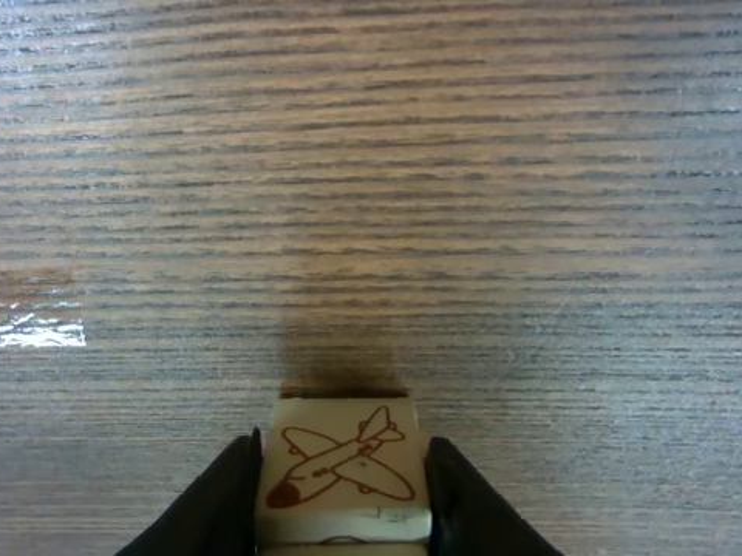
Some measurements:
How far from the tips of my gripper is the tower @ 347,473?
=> 0.9 centimetres
